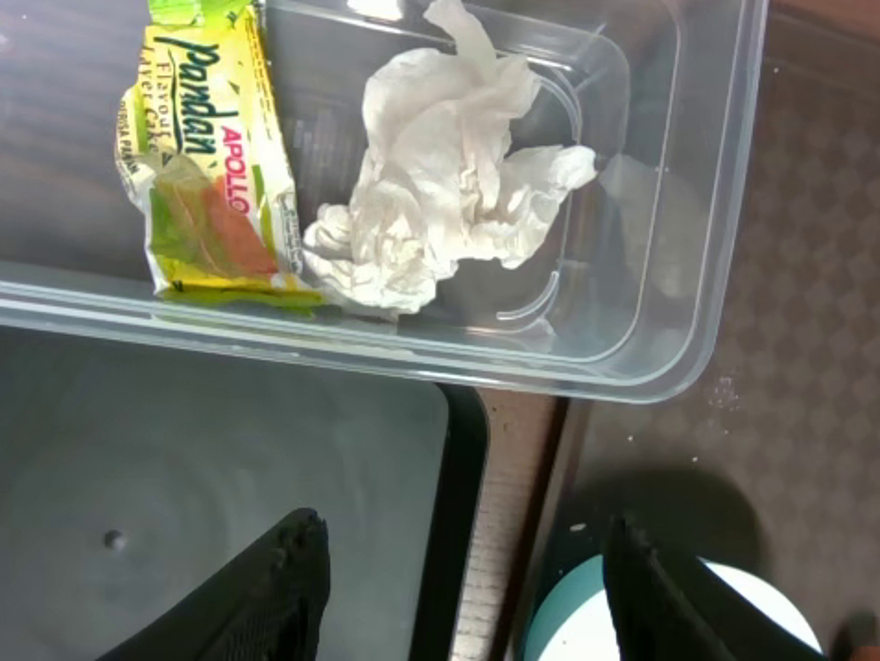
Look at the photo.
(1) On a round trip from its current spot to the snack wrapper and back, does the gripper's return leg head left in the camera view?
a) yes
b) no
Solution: b
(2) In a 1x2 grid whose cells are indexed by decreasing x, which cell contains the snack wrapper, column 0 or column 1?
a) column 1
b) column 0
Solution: a
